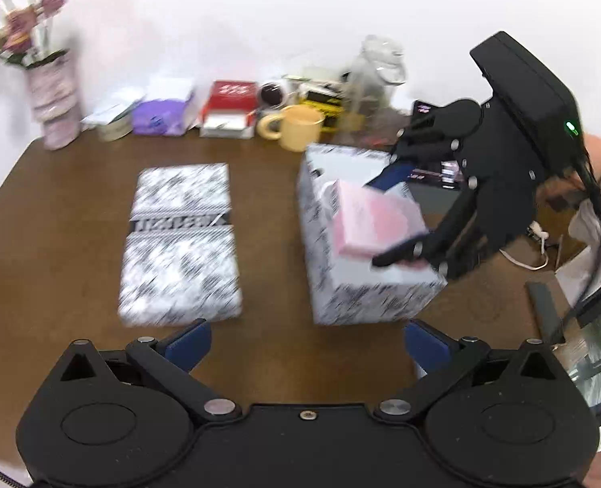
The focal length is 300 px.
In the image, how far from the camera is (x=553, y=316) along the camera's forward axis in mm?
453

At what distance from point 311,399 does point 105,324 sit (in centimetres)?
28.8

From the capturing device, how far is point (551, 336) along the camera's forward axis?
422mm

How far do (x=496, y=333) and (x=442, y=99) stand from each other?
0.669 metres

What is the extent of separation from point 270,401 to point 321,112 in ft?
1.988

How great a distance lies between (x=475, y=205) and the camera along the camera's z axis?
6.71 inches

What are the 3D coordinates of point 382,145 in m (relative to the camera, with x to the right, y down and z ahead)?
(0.211, -0.257, 0.730)

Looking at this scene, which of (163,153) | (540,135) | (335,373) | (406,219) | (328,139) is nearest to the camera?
(540,135)

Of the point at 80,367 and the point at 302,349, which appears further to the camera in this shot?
the point at 302,349

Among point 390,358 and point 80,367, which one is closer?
point 80,367

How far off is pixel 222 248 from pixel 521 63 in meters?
0.385

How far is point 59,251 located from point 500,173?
577 millimetres

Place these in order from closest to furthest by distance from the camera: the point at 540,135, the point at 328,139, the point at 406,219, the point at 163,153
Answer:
the point at 540,135 → the point at 406,219 → the point at 163,153 → the point at 328,139

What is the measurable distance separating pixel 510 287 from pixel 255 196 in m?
0.535

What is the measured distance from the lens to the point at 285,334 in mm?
378

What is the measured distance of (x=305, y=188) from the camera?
18.75 inches

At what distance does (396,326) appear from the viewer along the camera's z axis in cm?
41.0

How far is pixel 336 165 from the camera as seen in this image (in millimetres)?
452

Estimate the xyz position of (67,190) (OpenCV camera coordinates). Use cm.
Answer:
(-47.0, -10.8, 46.3)

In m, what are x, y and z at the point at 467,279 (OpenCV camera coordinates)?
(0.307, 0.064, 0.492)

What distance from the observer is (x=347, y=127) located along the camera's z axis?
0.622 meters

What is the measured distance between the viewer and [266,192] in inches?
21.27
